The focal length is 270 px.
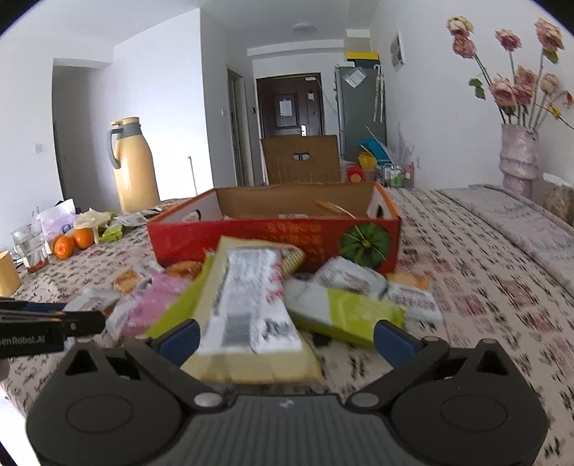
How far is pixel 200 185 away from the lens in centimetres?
286.6

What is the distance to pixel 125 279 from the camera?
0.989ft

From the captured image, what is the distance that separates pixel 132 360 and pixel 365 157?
9.210 ft

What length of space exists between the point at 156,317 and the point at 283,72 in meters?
5.058

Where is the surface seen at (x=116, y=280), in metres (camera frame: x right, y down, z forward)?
(-0.226, 0.029, 0.300)

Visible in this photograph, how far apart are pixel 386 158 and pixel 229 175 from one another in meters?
1.979

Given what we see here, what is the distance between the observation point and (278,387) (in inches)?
6.81

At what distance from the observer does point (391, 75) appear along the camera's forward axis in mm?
2076

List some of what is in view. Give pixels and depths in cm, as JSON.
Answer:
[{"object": "long yellow pack", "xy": [250, 308], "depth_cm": 19.0}]

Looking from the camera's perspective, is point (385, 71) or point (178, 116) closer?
point (385, 71)

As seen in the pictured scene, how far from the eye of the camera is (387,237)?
27.6 cm

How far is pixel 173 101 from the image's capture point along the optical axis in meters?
2.450

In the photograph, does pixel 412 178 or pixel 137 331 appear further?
pixel 412 178

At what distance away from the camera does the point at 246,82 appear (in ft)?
12.222

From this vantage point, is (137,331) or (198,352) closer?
(198,352)

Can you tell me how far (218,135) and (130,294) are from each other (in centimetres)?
312.0

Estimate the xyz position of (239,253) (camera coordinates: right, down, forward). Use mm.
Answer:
(-48, -5, 259)

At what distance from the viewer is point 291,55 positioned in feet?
12.335
